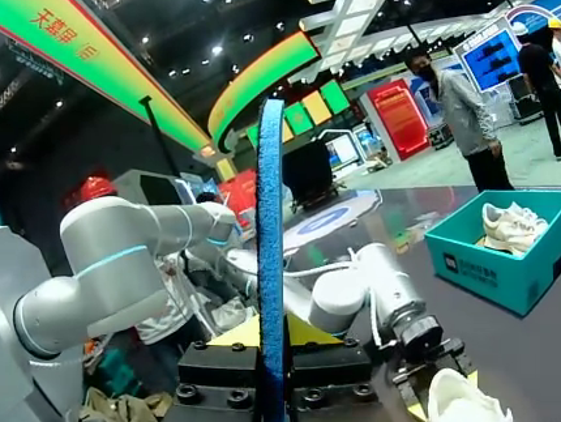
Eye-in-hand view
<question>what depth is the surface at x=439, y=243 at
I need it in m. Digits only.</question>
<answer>0.65</answer>
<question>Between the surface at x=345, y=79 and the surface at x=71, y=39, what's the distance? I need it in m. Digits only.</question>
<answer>7.79</answer>
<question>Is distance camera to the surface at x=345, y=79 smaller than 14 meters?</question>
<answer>Yes</answer>
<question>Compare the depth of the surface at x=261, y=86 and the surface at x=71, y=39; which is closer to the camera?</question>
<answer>surface at x=71, y=39</answer>
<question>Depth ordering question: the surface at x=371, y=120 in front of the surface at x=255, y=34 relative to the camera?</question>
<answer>No</answer>
